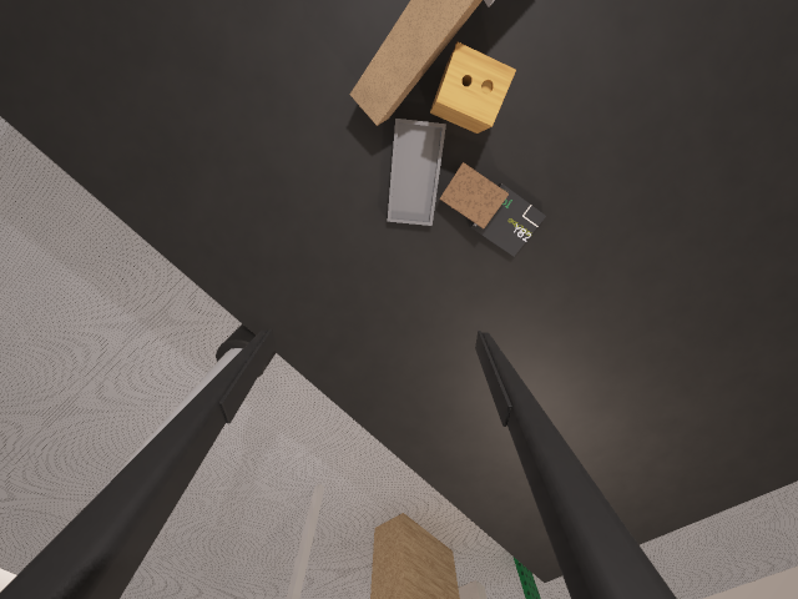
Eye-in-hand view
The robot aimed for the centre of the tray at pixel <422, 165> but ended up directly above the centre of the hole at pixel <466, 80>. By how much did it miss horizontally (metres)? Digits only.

0.11

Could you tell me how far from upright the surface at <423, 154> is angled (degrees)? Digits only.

90

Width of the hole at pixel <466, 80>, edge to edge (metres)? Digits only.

0.01

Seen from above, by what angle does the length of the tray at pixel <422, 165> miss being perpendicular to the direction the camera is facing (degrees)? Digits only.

84

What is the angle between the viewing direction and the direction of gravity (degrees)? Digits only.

23

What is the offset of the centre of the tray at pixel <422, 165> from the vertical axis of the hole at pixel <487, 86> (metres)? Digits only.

0.12

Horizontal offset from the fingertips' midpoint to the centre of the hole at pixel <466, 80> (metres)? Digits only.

0.19

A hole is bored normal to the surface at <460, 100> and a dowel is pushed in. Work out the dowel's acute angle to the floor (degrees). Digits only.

90

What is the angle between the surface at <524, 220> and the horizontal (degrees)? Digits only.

0

